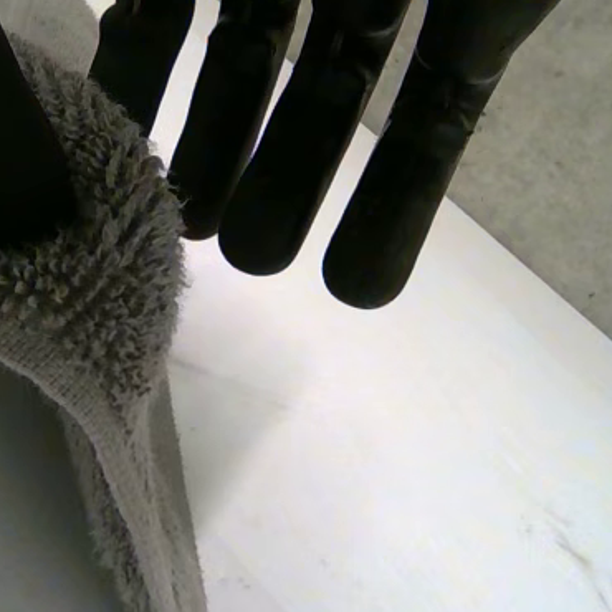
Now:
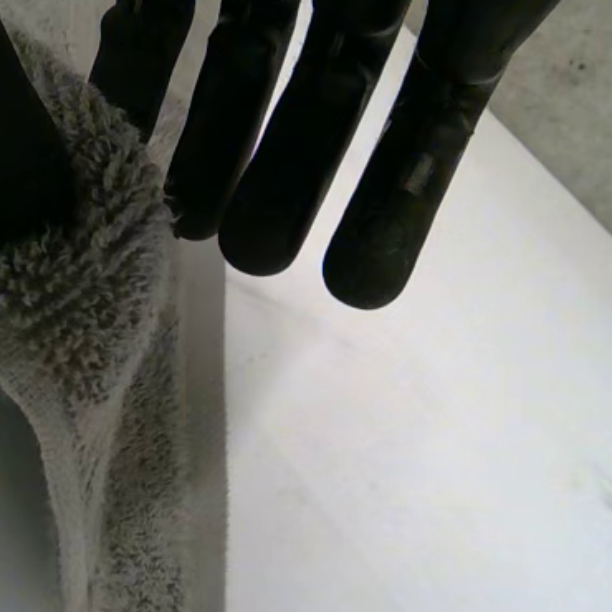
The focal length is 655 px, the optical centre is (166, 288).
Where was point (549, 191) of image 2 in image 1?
[468, 231]
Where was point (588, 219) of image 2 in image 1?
[507, 256]
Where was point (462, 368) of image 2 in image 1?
[402, 419]
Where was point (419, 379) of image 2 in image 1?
[359, 436]
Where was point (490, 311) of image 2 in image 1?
[424, 357]
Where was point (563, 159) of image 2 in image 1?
[477, 200]
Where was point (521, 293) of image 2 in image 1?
[453, 335]
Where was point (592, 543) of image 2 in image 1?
[553, 591]
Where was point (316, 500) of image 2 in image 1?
[261, 585]
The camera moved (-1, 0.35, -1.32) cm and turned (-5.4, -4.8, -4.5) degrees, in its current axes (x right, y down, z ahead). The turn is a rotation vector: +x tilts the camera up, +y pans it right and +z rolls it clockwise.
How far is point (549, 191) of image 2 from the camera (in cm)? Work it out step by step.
In image 1: (468, 231)
Lens distortion: small
Without the rotation = (468, 231) rotated by (5.4, 4.8, 4.5) degrees = (548, 192)
Shift in x = 548 - 549 = -1 px, too small to triangulate
Depth ~ 57.1 cm
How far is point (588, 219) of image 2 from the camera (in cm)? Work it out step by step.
In image 1: (507, 256)
Lens distortion: small
Without the rotation = (507, 256) rotated by (5.4, 4.8, 4.5) degrees = (587, 221)
Shift in y = 221 - 219 = 2 px, too small to triangulate
Depth ~ 58.3 cm
